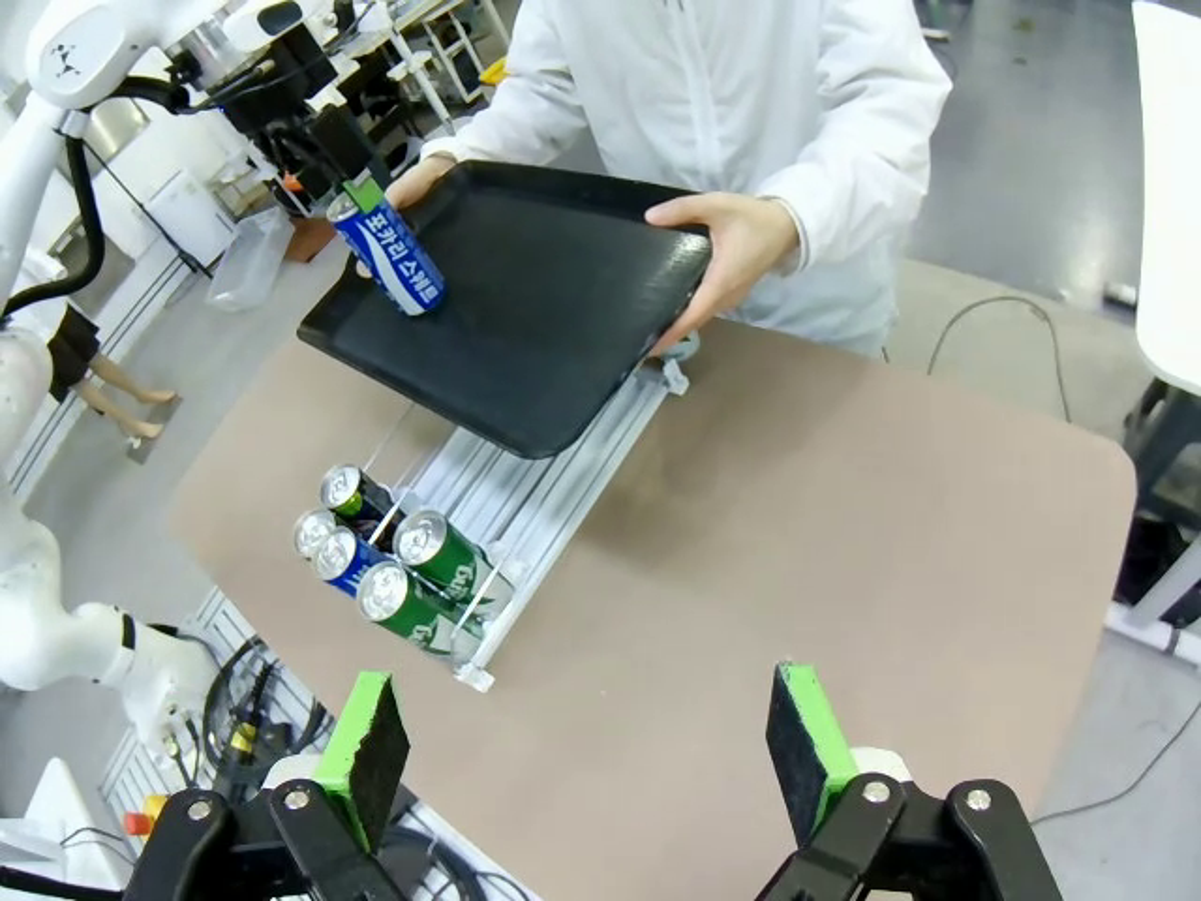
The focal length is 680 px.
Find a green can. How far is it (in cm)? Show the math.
Location: (426, 543)
Endpoints: (435, 584), (472, 542)
Size in pixels = √((472 - 435)² + (584 - 542)²) = 56 px
Actual size ≈ 4.9 cm
Distance from the camera = focal length × actual size / size in pixels = 680 × 4.9 / 56 = 59.5 cm
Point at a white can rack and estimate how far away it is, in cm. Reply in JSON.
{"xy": [515, 505], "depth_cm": 70.4}
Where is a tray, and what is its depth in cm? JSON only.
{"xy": [565, 286], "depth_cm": 57.2}
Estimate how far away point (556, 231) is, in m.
0.620
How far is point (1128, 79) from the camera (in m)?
1.925
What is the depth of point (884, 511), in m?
0.568
